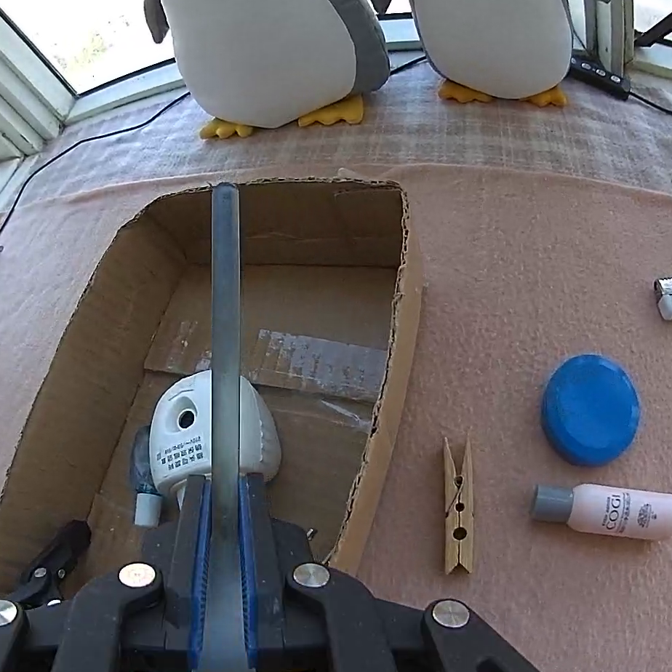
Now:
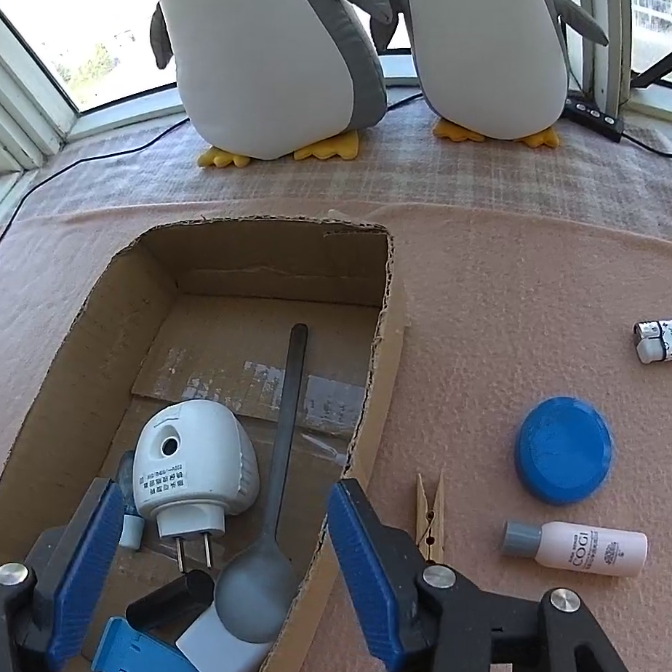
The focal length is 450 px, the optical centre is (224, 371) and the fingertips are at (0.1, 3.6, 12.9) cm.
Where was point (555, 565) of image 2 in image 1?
[588, 529]
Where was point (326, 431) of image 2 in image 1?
[347, 397]
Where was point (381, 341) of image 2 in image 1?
[401, 298]
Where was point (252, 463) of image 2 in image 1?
[273, 433]
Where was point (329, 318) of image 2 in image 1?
[345, 282]
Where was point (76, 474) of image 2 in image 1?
[88, 453]
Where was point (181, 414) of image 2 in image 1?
[196, 386]
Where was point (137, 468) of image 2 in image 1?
[153, 443]
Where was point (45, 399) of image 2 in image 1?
[54, 379]
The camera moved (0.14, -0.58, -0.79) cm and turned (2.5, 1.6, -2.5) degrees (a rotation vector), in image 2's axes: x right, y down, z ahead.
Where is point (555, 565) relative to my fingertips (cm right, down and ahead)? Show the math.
Same point in image 1: (588, 529)
Lens distortion: too large to triangulate
Estimated depth ≈ 13.6 cm
Right of the camera ≈ 13.8 cm
Down from the camera ≈ 8.0 cm
From the fingertips = (right, down, depth) - fingertips = (13.8, 8.0, 13.6) - (0.1, 3.6, 12.9) = (13.7, 4.4, 0.7) cm
Would closing now pinch that exact spot? no
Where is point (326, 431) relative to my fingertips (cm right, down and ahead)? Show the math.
Same point in image 1: (347, 397)
Lens distortion: small
Corrected for the turn = (347, 397) rotated by (-2.5, -1.6, 2.5) degrees = (332, 422)
Parallax in y = 422 - 431 = -9 px, too small to triangulate
Estimated depth ≈ 21.8 cm
Right of the camera ≈ 5.1 cm
Down from the camera ≈ 3.0 cm
From the fingertips = (right, down, depth) - fingertips = (5.1, 3.0, 21.8) - (0.1, 3.6, 12.9) = (5.0, -0.6, 8.9) cm
Would closing now pinch that exact spot? no
